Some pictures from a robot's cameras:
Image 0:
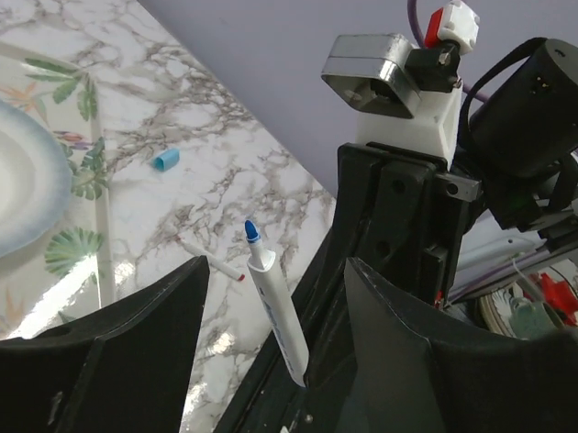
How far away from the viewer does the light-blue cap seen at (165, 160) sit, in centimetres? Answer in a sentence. It's 53cm away.
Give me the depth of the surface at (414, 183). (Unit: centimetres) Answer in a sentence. Its depth is about 17cm.
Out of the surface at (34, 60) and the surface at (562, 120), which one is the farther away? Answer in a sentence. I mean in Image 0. The surface at (34, 60) is the farther one.
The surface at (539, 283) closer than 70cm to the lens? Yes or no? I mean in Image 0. no
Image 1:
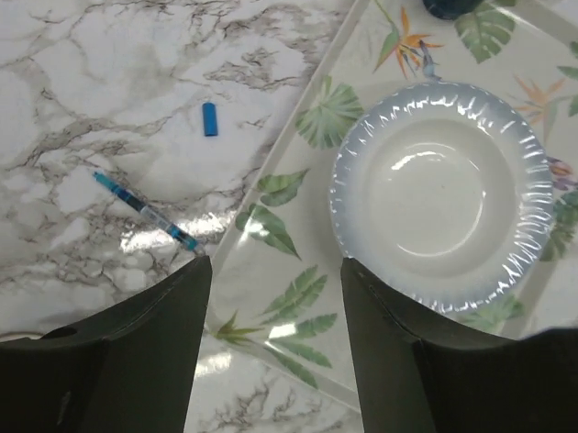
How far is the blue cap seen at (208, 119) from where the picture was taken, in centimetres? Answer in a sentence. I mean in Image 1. Its depth is about 34cm.
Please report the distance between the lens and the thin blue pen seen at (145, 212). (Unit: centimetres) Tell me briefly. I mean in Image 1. 34cm, roughly.
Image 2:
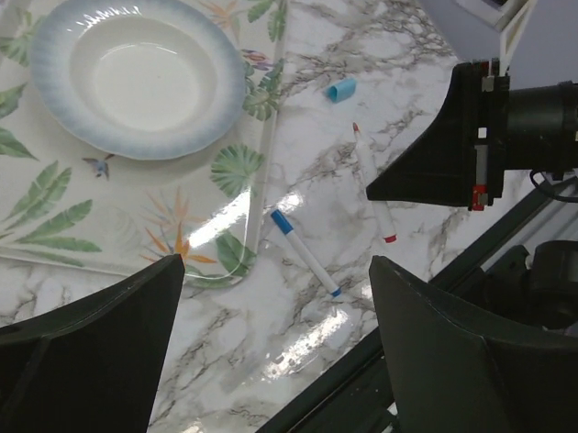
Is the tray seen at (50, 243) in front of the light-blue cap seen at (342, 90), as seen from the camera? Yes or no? yes
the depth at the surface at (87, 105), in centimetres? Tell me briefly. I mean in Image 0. Somewhere near 52cm.
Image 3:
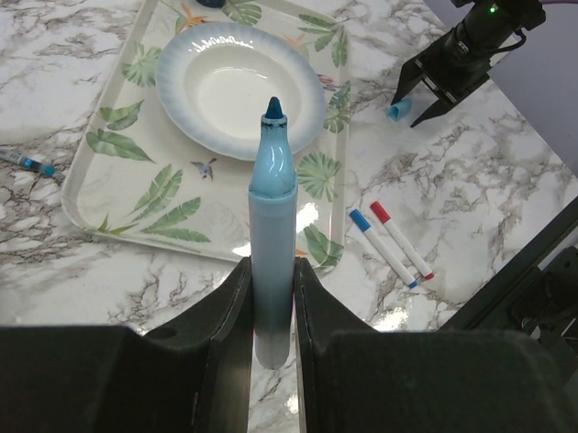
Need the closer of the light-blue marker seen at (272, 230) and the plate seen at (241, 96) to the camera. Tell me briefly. The light-blue marker.
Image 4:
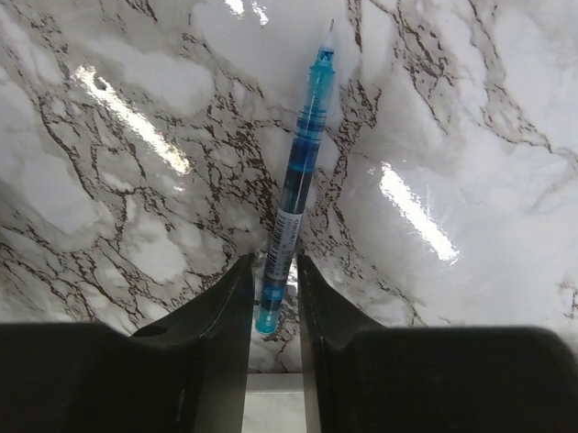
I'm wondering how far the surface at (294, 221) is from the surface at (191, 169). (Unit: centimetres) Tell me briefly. Roughly 4cm.
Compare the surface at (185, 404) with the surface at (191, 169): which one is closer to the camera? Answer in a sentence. The surface at (185, 404) is in front.
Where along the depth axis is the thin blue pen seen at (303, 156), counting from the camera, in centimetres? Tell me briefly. Estimated at 12cm.
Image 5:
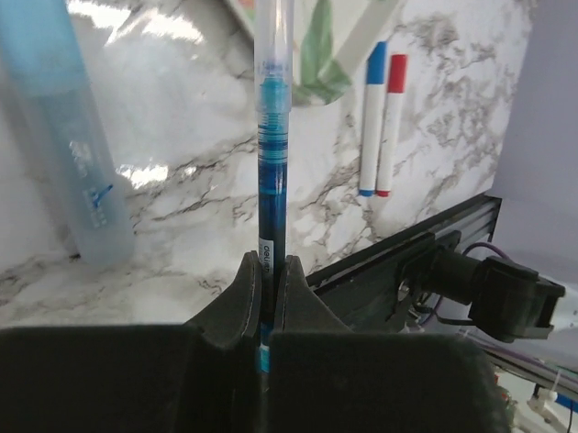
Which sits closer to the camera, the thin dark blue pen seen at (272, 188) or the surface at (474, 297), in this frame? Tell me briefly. The thin dark blue pen seen at (272, 188).
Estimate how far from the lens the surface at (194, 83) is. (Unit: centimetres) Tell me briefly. Somewhere near 18cm.
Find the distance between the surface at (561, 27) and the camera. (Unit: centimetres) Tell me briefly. Somewhere near 58cm.
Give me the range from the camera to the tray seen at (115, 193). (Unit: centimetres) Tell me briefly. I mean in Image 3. Maybe 38cm.
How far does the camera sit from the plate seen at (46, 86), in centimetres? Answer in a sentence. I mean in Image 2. It's about 34cm away.
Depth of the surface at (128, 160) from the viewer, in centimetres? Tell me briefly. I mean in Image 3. Roughly 40cm from the viewpoint.
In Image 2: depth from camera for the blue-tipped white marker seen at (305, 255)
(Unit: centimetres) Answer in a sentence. That's 42cm.
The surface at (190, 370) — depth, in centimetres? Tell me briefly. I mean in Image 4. Close to 6cm.
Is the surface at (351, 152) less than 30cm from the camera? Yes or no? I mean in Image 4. yes
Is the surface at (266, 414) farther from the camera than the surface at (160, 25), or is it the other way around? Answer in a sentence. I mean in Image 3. The surface at (160, 25) lies farther out.
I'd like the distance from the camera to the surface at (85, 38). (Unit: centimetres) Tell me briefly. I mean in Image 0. Approximately 59cm.
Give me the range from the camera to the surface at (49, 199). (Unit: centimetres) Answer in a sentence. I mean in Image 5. Its depth is about 14cm.
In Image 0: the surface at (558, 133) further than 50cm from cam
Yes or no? no
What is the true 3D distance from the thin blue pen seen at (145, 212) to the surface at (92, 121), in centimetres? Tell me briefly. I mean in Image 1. Just about 10cm.
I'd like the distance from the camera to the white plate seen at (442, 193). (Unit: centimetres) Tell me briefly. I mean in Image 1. 35cm, roughly.
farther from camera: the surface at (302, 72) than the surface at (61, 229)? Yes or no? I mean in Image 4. no
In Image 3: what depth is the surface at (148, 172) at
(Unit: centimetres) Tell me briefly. About 40cm from the camera.
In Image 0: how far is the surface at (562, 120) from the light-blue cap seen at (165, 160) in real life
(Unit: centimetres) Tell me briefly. 47cm or so.
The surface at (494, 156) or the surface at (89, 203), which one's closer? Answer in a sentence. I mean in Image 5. The surface at (89, 203) is the nearer one.
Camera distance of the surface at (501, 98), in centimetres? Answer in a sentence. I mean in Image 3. The camera is 68cm from the surface at (501, 98).
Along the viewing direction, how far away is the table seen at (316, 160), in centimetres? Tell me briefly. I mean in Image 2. Depth: 47cm.
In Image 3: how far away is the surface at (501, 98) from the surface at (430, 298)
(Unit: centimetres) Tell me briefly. approx 46cm
